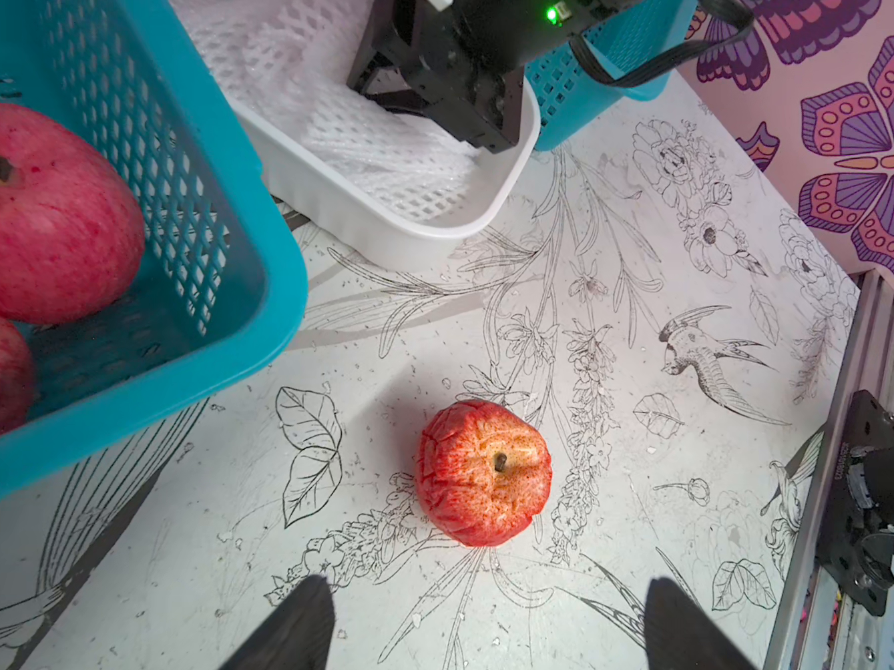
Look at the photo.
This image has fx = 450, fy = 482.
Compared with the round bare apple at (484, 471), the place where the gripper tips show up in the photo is lower.
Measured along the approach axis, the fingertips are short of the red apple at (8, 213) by 9 cm.
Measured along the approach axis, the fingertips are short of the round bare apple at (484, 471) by 10 cm.
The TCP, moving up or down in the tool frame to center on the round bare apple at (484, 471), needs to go 5 cm down.
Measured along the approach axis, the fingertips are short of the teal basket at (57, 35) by 18 cm.
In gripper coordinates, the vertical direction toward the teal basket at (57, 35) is up.
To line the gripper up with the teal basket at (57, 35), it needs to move 20 cm left.
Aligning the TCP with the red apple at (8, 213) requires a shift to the left.
